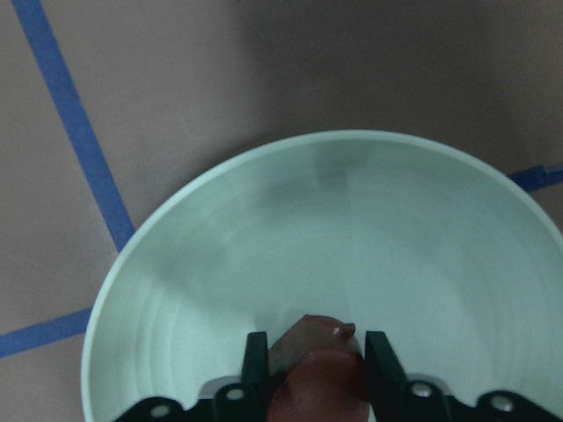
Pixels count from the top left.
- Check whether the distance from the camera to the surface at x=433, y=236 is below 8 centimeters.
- no
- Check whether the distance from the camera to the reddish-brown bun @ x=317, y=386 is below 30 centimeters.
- yes
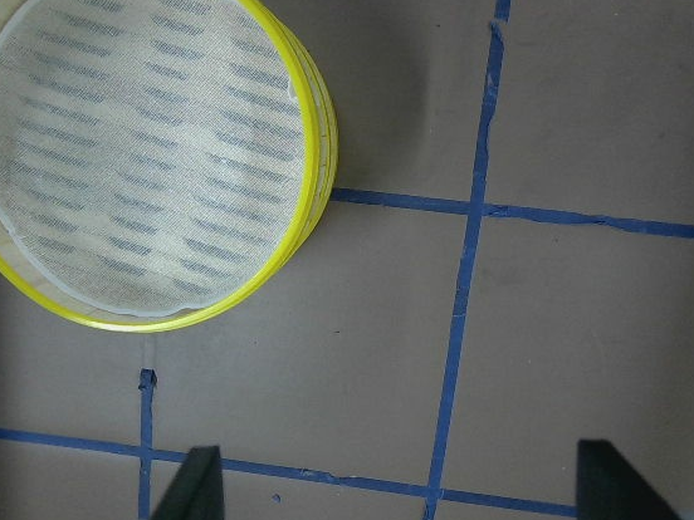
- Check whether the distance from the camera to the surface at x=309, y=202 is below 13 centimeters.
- no
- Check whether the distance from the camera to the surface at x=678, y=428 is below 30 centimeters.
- no
